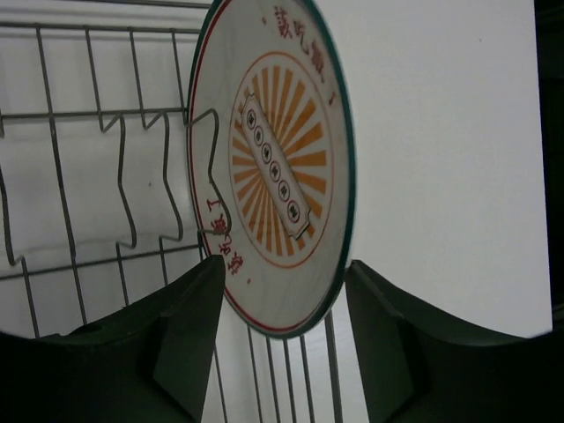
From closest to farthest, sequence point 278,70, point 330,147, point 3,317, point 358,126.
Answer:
point 330,147 → point 278,70 → point 3,317 → point 358,126

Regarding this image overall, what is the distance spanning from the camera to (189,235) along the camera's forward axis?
0.30m

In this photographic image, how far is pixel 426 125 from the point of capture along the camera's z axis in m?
0.38

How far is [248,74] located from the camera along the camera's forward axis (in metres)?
0.20

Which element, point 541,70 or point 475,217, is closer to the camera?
point 475,217

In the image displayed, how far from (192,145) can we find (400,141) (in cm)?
21.7

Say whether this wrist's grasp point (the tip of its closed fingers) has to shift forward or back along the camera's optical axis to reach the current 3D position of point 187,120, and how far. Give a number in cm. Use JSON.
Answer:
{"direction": "forward", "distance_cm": 12.8}

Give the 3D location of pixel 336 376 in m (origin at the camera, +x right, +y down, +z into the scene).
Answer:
(0.049, 0.164, 0.352)

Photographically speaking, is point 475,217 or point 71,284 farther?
point 475,217

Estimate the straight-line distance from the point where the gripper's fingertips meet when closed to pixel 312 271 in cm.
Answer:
2.3

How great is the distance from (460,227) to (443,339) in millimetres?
379

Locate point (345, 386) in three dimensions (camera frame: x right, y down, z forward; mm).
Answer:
(59, 177, 357)

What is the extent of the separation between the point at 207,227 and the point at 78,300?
4.67 inches

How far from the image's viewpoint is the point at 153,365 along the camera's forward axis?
0.07m

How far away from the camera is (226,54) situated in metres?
0.21

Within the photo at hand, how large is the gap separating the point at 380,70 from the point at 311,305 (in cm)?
28.5

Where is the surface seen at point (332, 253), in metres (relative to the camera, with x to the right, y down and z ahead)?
(0.019, 0.016, 0.150)

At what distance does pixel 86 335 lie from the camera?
0.07m

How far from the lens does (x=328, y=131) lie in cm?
14.8

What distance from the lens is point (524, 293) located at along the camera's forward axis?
440 mm

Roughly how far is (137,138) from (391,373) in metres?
0.27

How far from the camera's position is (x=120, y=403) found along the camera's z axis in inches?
2.41

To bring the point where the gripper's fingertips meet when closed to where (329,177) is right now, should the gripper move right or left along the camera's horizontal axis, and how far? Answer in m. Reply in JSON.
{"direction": "right", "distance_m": 0.020}

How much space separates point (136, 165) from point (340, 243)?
0.682ft

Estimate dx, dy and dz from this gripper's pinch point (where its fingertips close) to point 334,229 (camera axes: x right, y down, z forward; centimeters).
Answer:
(2.2, -1.6, 0.0)

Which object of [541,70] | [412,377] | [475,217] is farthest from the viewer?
[541,70]

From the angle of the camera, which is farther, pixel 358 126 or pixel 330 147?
pixel 358 126
